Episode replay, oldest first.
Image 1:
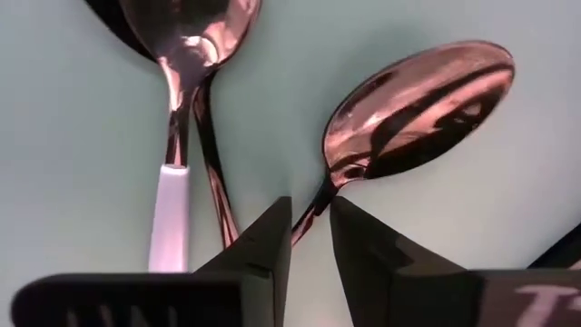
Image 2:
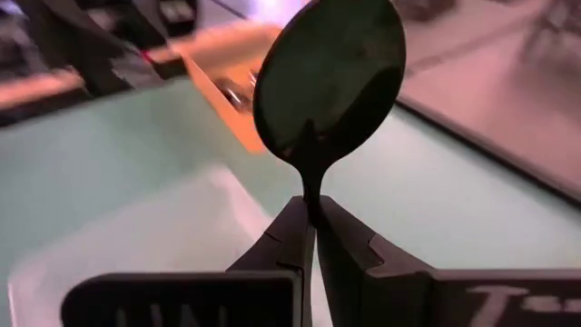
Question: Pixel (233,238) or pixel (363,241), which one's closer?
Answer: pixel (363,241)

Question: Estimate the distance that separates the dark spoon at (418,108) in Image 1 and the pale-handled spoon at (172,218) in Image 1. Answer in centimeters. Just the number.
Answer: 7.5

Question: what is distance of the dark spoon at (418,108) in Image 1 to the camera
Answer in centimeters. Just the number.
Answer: 7.7

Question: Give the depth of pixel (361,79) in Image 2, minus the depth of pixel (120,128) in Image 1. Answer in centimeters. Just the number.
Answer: 2.4

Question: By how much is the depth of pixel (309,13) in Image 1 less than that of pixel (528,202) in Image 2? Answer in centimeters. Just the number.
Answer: 26.9

